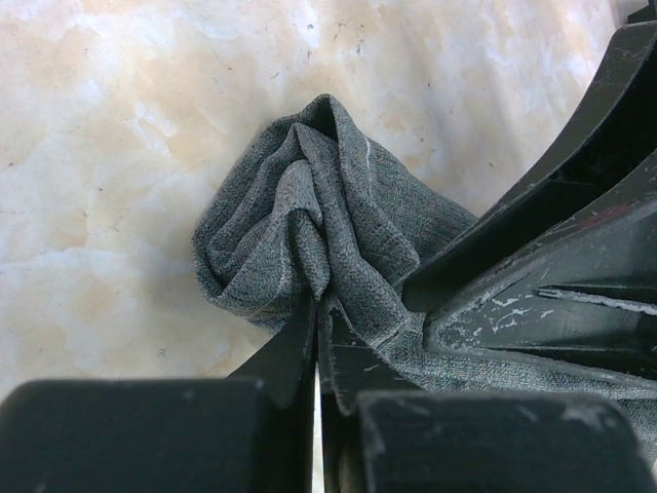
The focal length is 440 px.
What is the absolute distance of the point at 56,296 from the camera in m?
0.13

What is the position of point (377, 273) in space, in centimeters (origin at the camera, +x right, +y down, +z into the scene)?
(1.5, 0.9, 14.2)

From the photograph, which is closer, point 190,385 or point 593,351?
point 190,385

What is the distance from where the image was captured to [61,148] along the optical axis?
0.442ft

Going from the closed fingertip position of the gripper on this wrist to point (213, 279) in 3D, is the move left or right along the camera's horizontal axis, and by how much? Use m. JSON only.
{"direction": "left", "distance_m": 0.035}

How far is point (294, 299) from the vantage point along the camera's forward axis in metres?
0.14

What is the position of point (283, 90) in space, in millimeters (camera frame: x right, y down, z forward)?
(-18, -62, 176)

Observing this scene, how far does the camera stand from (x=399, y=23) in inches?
8.25

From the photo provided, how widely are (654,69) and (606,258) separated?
66 millimetres

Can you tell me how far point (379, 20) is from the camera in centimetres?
20.3

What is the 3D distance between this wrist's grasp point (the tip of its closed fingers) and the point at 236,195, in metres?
0.05

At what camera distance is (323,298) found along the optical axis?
13.8cm

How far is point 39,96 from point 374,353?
0.13 metres

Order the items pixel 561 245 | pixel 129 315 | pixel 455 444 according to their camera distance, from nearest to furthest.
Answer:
pixel 455 444
pixel 561 245
pixel 129 315

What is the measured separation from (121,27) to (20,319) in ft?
0.33

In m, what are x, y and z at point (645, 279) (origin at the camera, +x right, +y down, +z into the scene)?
(0.091, 0.010, 0.129)

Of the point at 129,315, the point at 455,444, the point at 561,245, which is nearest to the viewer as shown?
the point at 455,444

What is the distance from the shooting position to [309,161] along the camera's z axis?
0.513ft

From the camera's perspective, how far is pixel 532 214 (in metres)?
0.15

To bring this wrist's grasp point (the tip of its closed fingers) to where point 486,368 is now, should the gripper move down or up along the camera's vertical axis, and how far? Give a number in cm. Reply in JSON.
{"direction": "down", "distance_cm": 2.1}

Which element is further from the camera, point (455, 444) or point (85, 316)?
point (85, 316)

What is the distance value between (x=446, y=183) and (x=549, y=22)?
0.14 metres

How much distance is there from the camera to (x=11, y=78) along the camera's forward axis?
129mm

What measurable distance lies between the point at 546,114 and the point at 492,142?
0.180ft

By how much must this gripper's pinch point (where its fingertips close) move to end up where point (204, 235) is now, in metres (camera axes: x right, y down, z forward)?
(-0.040, -0.023, 0.004)

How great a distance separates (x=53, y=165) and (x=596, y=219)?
0.517 ft

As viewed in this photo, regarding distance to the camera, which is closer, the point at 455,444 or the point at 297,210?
the point at 455,444
